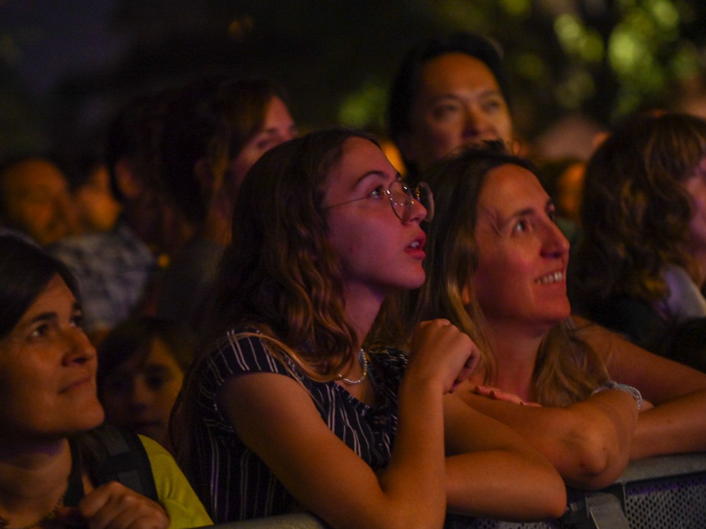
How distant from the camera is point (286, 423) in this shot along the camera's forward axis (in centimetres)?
506

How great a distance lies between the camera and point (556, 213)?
12.7 meters

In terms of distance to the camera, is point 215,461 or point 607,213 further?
point 607,213

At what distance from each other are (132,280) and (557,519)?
529 centimetres

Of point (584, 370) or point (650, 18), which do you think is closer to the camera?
point (584, 370)

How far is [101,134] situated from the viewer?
1363 inches

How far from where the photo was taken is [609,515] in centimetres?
544

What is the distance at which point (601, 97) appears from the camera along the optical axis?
89.0 feet

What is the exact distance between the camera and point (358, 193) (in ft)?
19.5

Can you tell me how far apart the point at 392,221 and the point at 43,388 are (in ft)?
3.52

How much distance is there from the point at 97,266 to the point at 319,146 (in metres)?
4.58

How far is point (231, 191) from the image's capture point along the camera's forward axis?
29.2ft

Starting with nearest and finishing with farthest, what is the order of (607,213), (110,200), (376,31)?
1. (607,213)
2. (110,200)
3. (376,31)

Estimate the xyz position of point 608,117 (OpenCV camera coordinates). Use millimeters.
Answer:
(2969, -1706, 27120)

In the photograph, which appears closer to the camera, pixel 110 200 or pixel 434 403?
pixel 434 403

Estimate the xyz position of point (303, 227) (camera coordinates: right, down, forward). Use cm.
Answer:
(-12, -9, 582)

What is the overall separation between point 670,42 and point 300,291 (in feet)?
60.9

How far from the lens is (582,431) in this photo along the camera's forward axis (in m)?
5.72

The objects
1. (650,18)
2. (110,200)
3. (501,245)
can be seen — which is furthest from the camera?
(650,18)

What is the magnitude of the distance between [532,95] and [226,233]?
29605 mm

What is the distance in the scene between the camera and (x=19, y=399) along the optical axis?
5.28 m

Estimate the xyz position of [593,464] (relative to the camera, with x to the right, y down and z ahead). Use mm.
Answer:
(570, 474, 5529)

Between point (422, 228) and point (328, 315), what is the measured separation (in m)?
1.21
